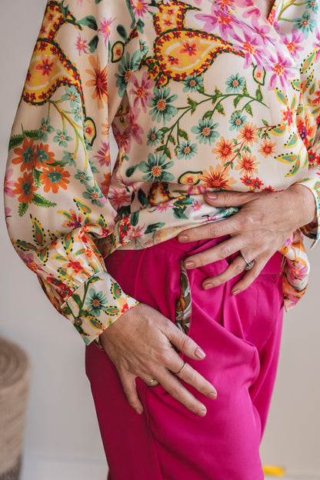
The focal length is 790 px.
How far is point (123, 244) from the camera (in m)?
1.160
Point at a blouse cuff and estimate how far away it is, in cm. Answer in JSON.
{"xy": [96, 306], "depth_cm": 111.2}
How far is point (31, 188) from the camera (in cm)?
112.0
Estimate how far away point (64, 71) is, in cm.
110.0
